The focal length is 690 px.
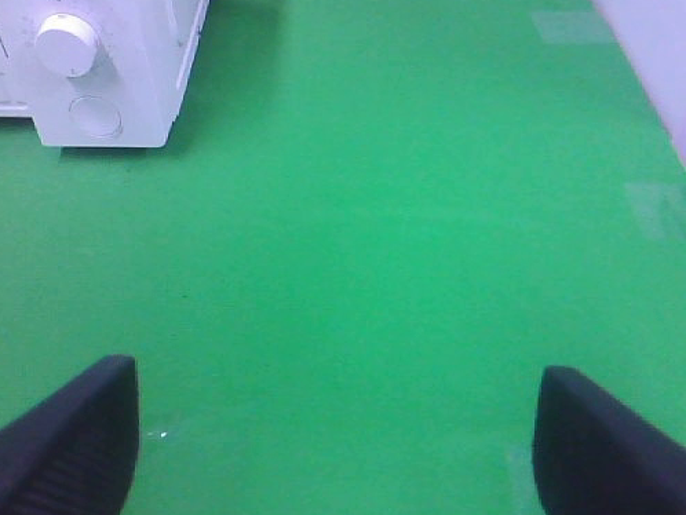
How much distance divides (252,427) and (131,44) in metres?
0.255

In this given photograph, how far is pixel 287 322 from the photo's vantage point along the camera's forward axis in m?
0.425

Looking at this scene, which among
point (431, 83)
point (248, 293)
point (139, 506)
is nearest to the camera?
point (139, 506)

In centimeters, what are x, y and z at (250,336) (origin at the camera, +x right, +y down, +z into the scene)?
(-5.6, 4.8, 41.8)

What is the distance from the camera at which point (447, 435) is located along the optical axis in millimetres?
377

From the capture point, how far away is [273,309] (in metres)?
0.431

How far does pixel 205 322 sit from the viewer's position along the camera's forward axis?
0.425m

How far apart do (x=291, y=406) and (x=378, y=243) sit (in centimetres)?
13.4

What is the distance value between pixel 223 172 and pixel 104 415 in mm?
429

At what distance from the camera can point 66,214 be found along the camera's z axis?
0.484 m

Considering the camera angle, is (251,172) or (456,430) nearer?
(456,430)

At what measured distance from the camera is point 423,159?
52.4 cm

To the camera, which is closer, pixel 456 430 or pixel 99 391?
pixel 99 391

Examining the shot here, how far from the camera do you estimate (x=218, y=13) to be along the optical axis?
658 mm

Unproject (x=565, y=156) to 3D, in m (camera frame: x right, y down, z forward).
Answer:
(0.171, -0.078, 0.527)

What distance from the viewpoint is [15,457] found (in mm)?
79

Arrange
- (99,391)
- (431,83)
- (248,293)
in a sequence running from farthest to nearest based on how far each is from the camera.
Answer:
(431,83), (248,293), (99,391)

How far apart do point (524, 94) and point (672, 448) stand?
0.519 m

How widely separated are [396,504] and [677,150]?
0.394 m

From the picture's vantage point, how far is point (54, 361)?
0.408 metres

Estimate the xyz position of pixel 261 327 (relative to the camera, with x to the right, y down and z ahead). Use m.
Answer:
(-0.050, 0.042, 0.423)

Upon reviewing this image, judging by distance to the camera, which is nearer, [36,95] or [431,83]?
[36,95]

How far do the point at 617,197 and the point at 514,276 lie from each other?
11.4cm
